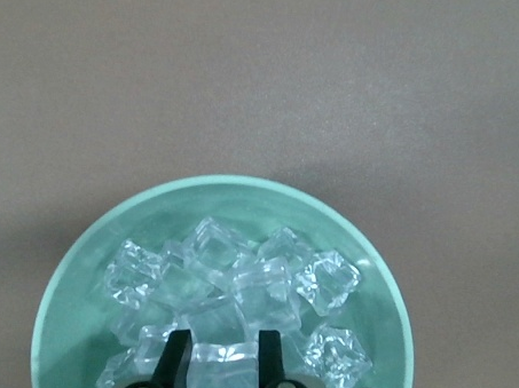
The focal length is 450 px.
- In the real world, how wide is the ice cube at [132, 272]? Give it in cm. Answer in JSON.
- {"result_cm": 2.0}
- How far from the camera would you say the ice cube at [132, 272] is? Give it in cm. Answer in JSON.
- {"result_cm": 17.6}
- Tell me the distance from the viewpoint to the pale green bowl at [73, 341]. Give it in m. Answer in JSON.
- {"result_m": 0.168}
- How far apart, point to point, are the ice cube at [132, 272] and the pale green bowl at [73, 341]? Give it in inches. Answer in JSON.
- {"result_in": 1.3}
